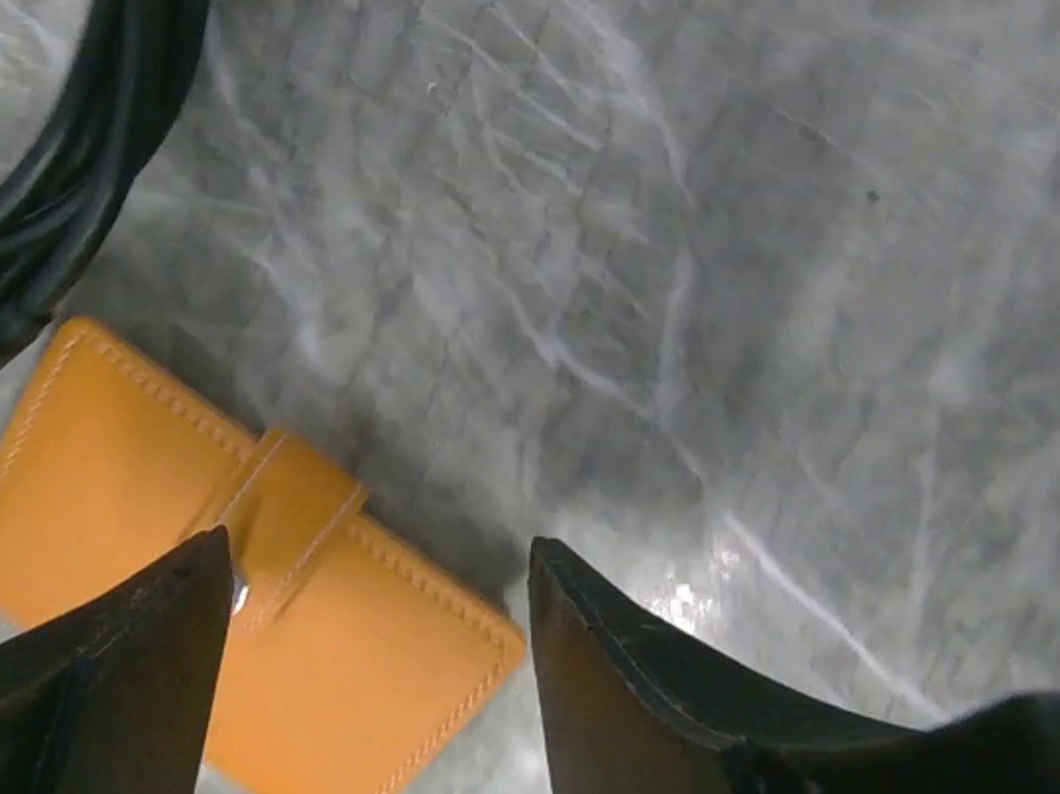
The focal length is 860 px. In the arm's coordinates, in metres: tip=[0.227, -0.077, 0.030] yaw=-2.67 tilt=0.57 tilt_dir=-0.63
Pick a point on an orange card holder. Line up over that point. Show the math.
Orange card holder: at (372, 651)
Where the gripper would land: (410, 503)
Gap right in the picture ≈ -0.003 m
Gap up in the picture ≈ -0.026 m
Picture right, in the arm's axes = (cos(yaw), sin(yaw)) = (cos(-2.67), sin(-2.67)) = (-0.891, -0.454)
Picture up, in the arm's axes = (-sin(yaw), cos(yaw)) = (0.454, -0.891)
Move = gap right · picture right + gap up · picture up = -0.003 · (-0.891, -0.454) + (-0.026) · (0.454, -0.891) = (-0.009, 0.025) m
Goal = tip + move = (0.227, -0.077) + (-0.009, 0.025) = (0.218, -0.052) m
Length of the move = √((-0.009)² + 0.025²) = 0.027 m
Lined up to begin with (within 0.02 m)? 0.027 ≥ 0.02, so no
